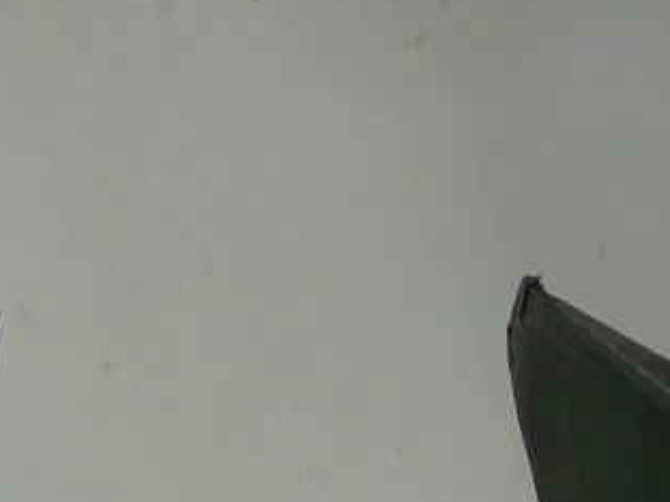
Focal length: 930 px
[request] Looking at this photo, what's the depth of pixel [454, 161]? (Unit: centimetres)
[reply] approximately 41.1 cm
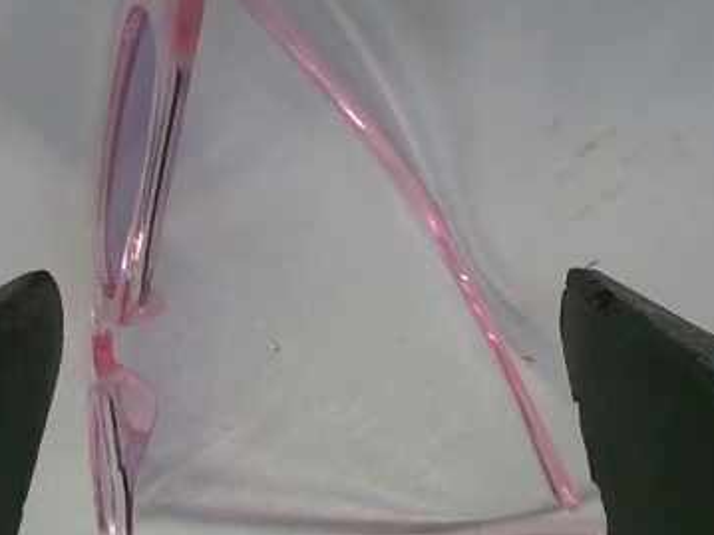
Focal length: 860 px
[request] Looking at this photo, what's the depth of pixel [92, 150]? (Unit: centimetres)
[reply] approximately 16.5 cm
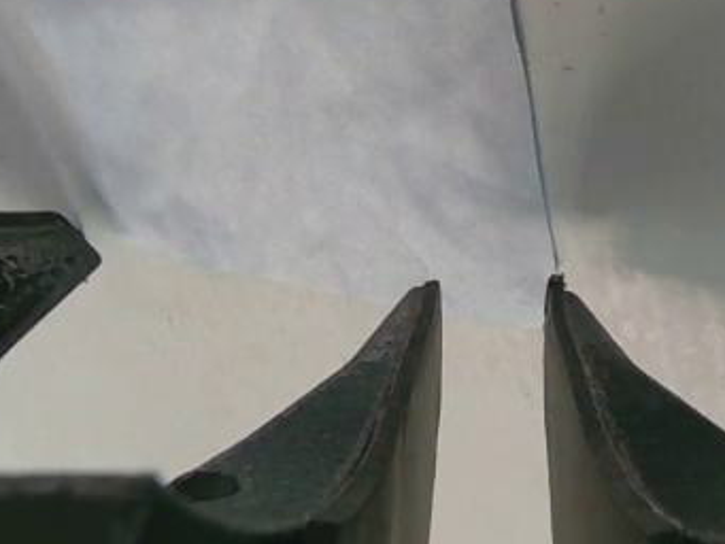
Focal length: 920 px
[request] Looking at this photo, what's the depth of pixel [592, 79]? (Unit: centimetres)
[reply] approximately 14.1 cm
